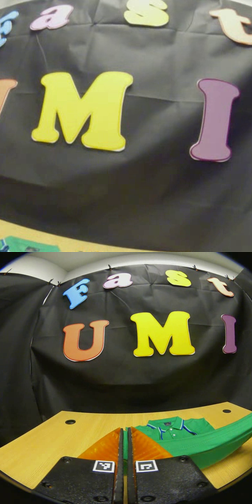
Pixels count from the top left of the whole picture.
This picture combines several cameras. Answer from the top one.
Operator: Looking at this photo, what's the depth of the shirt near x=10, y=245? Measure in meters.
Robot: 0.376 meters
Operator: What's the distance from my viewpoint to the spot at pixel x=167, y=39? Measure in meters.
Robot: 0.751 meters
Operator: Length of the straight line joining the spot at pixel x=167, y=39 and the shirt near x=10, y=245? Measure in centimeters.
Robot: 96.2 centimeters
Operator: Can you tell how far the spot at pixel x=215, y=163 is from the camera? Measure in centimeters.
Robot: 60.2 centimeters
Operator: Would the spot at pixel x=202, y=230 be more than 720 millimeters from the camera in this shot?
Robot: Nope
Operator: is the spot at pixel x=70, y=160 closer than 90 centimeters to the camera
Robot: Yep
